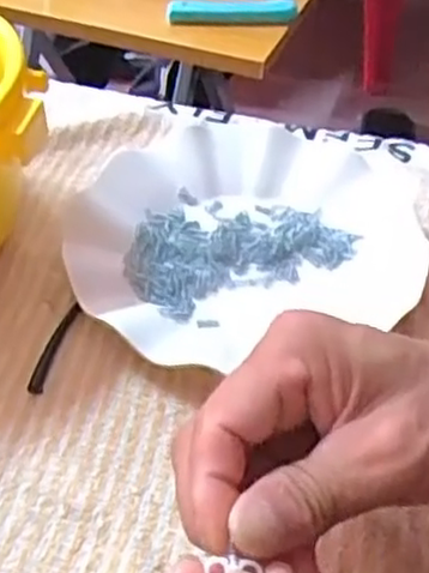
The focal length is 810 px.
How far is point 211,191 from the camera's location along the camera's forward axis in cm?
47.4

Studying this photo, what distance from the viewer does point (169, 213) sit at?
0.462 metres

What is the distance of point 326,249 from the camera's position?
44.4cm

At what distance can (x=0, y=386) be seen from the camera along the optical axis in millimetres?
378

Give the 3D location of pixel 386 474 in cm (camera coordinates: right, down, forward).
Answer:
(5.3, 5.8, 26.0)

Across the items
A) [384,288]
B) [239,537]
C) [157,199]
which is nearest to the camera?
[239,537]

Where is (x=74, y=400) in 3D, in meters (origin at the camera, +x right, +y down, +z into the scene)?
(-0.065, 0.053, 0.376)

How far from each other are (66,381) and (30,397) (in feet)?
0.061

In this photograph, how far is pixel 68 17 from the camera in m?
0.645

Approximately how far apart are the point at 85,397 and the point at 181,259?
0.316ft

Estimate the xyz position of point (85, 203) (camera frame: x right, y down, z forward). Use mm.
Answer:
(-71, -46, 439)

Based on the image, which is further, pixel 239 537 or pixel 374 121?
pixel 374 121

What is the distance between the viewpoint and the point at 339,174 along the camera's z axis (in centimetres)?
48.0

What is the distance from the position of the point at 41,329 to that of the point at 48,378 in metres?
0.033

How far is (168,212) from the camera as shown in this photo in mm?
464

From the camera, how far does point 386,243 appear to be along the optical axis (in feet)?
1.437

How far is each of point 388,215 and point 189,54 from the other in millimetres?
249

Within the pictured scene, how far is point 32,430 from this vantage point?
36.2 centimetres

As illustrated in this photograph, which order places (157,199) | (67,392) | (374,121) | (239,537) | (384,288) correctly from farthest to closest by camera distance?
(374,121), (157,199), (384,288), (67,392), (239,537)

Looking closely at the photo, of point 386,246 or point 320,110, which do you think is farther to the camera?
point 320,110

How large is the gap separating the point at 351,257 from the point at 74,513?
19.8 centimetres

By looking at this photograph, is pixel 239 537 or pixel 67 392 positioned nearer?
pixel 239 537

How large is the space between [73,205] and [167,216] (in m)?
0.053
